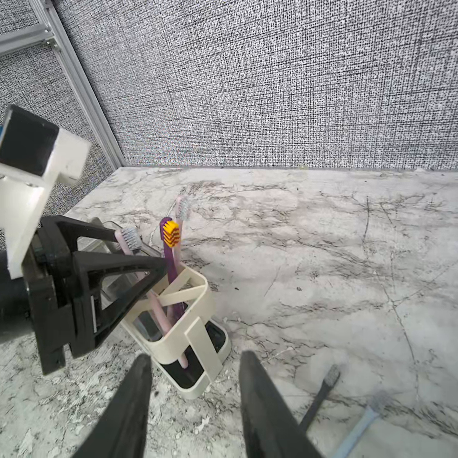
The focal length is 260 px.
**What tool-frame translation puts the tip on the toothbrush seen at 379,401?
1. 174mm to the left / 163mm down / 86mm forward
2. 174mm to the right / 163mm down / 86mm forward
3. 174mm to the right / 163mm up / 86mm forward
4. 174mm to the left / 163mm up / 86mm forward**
2.

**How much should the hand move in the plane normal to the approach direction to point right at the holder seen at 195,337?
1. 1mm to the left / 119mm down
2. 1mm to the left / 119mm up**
1.

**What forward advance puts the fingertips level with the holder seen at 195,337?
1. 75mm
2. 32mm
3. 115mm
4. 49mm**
3.

